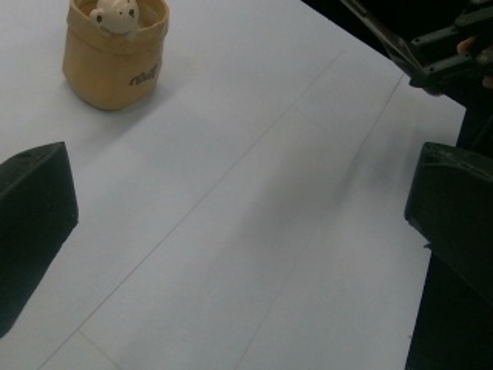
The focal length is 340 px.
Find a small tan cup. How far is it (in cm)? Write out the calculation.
Location: (113, 65)
Opposite edges: (65, 54), (160, 54)
Apparent size = 160 − 65 = 95 px
True size ≈ 7.6 cm
Distance from the camera = focal length × true size / apparent size = 340 × 7.6 / 95 = 27.2 cm
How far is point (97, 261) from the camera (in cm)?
22.5
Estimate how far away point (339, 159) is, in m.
0.36
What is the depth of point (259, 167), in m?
0.32
